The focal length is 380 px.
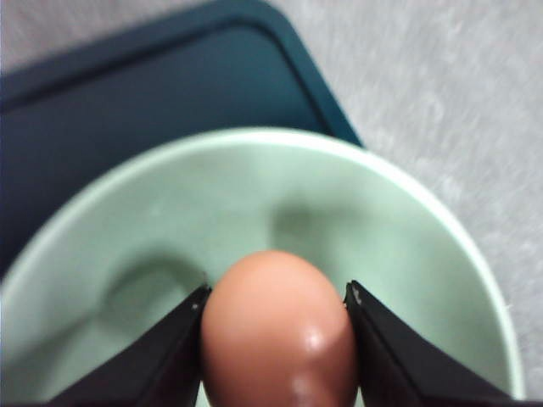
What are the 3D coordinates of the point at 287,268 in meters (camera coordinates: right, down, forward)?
(0.001, 0.018, 0.104)

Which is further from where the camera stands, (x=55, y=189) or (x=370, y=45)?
(x=370, y=45)

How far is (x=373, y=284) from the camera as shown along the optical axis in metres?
0.14

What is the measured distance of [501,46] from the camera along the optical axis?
212 mm

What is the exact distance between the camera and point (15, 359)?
9.1cm

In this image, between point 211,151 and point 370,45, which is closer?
point 211,151

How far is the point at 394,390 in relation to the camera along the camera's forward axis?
85mm

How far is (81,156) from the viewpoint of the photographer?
15.0 cm

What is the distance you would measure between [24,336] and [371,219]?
10.0cm

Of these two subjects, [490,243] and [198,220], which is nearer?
[198,220]

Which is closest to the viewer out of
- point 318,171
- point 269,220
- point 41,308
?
point 41,308

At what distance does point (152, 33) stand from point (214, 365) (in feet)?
0.44

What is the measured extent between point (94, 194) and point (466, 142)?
0.17 m

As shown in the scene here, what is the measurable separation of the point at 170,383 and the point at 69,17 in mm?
155

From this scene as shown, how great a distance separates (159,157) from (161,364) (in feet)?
0.16

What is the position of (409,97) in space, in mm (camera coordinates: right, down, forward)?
(63, -53, 192)

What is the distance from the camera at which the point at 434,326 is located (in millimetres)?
127

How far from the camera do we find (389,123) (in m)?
0.19

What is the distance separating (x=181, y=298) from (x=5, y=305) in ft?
0.21

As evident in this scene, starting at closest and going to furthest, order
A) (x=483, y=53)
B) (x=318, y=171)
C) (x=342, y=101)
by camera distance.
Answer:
(x=318, y=171), (x=342, y=101), (x=483, y=53)

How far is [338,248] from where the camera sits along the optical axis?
0.473 ft

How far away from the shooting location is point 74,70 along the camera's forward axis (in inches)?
5.96

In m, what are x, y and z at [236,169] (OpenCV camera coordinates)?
(-0.014, -0.010, 0.113)
